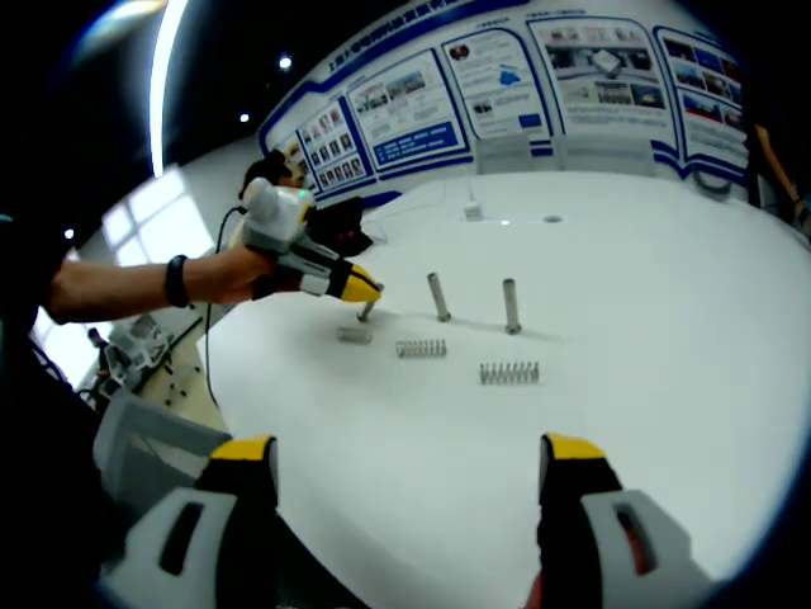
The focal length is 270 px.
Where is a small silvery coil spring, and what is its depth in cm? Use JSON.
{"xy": [407, 348], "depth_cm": 27.6}
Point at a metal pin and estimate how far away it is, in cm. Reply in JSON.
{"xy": [444, 314], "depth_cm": 29.8}
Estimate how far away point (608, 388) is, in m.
0.16
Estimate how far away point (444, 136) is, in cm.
197.5
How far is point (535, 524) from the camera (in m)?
0.11
